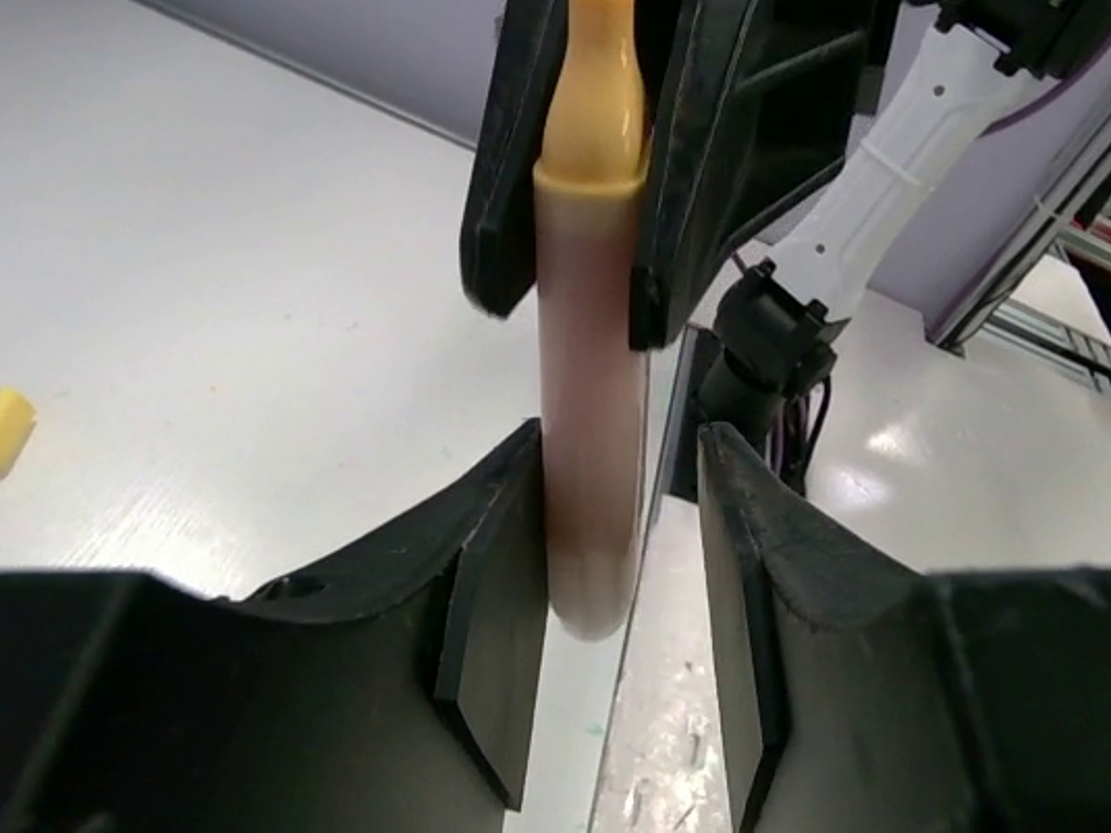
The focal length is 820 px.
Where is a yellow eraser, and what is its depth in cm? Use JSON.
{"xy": [11, 408], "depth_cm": 41.8}
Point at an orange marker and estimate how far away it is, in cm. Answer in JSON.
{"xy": [592, 158], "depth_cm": 9.7}
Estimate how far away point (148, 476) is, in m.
0.44
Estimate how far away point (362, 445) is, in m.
0.51
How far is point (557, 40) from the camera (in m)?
0.10
